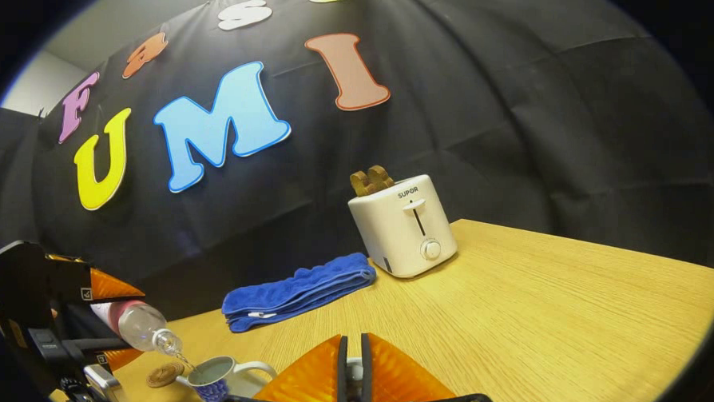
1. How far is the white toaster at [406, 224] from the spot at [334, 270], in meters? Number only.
0.213
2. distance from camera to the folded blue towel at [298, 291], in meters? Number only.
0.436
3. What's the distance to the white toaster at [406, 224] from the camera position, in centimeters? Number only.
38.5
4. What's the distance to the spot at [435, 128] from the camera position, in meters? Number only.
0.675
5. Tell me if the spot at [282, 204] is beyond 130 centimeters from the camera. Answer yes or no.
No.
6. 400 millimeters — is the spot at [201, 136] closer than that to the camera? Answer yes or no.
No.
